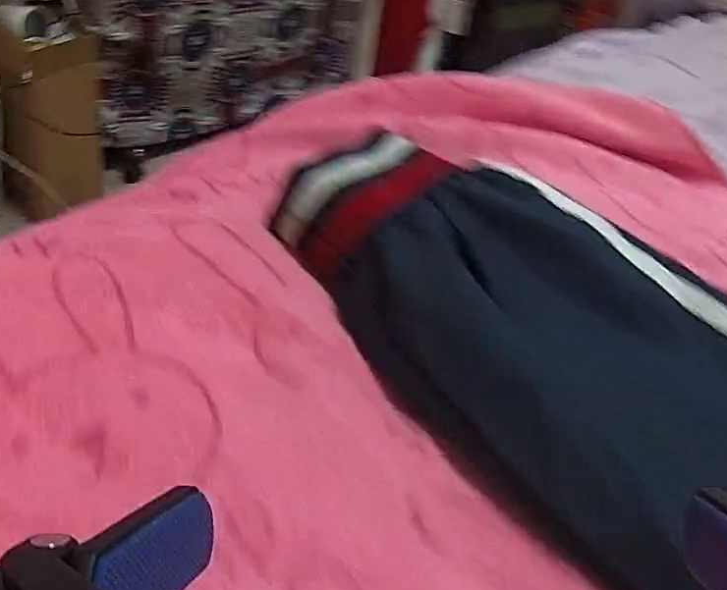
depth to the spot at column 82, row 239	25.1cm
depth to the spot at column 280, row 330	24.6cm
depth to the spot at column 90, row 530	17.8cm
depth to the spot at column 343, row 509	20.2cm
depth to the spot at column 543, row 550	20.1cm
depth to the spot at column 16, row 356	21.0cm
